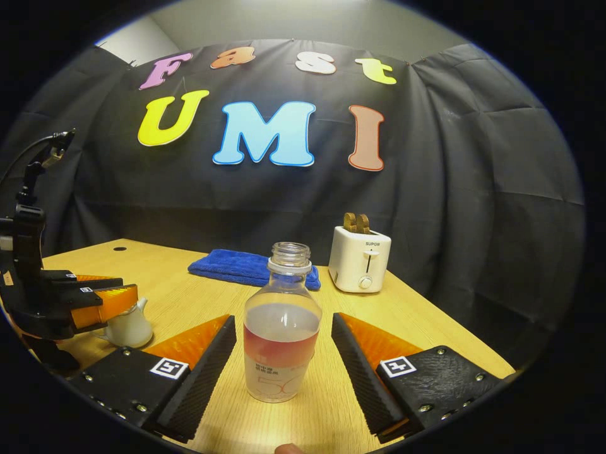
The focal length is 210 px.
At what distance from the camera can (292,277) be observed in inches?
5.01

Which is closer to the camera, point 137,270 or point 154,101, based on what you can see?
point 137,270

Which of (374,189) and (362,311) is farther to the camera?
(374,189)

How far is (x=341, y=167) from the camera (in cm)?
63.5

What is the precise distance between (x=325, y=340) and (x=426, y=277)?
0.57m

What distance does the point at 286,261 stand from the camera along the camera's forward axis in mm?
127

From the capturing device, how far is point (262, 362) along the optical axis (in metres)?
0.11

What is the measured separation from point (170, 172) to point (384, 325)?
81.7 cm

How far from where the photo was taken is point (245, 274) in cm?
44.5

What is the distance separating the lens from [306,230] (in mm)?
642

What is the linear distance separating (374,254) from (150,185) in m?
0.79

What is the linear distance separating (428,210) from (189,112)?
3.255 feet

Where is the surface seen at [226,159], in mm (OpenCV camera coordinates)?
(-246, -255, 600)

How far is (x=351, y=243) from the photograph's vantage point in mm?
453

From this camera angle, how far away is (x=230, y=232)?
2.060 feet

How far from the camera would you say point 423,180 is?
2.089 ft

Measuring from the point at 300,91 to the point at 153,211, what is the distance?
0.76 meters

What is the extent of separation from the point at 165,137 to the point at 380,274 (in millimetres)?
886

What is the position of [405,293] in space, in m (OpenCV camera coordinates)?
(0.276, 0.195, 0.460)

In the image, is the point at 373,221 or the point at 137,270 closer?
the point at 137,270

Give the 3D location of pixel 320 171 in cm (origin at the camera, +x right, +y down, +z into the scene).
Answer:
(6.0, -20.1, 62.7)
